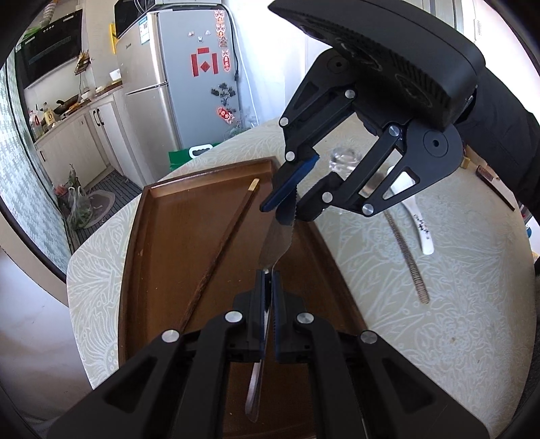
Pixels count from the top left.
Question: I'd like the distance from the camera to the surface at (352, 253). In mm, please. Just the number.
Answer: 182

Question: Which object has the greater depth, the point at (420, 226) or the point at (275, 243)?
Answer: point at (420, 226)

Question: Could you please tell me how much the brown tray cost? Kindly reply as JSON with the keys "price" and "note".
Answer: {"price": null, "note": "The price of the tray can't be told from the photo."}

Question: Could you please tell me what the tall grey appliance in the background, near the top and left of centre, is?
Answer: A fridge

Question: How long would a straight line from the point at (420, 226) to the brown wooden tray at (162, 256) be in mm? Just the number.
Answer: 270

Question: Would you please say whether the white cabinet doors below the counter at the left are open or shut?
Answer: Shut

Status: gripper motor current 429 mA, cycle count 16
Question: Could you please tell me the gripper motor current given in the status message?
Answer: 429 mA

